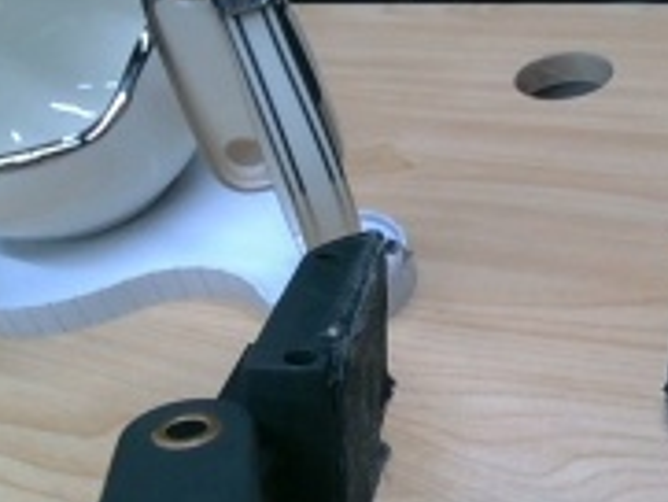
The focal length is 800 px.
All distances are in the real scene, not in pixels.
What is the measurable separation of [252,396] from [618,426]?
0.578 ft

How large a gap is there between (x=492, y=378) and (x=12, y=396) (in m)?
0.178

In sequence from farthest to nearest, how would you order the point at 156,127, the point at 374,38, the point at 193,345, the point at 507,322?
the point at 374,38
the point at 156,127
the point at 193,345
the point at 507,322

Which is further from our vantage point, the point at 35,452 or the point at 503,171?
the point at 503,171

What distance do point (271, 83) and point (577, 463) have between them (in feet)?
0.441

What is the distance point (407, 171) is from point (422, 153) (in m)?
0.016

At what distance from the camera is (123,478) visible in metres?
0.069

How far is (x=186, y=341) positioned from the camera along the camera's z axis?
312 millimetres

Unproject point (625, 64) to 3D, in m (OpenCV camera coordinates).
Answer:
(0.146, -0.094, 0.386)

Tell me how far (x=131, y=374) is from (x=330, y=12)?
0.314m

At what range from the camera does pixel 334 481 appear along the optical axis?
7.9 cm

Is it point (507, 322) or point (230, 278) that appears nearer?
point (507, 322)

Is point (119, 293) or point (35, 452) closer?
point (35, 452)

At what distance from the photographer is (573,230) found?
0.298m

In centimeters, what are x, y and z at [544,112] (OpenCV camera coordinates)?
(10.0, -6.5, 37.0)

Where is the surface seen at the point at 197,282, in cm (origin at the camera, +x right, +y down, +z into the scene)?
(-5.2, 1.3, 32.9)

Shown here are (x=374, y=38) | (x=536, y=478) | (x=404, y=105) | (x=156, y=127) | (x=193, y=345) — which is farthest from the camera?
(x=374, y=38)

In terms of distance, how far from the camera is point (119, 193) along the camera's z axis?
0.334 meters

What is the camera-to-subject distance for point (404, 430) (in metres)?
0.248

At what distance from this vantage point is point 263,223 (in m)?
0.339

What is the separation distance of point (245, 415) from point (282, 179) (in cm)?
15.4

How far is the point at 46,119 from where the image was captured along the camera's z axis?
0.395 meters

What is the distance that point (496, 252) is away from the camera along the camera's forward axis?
30.0 cm
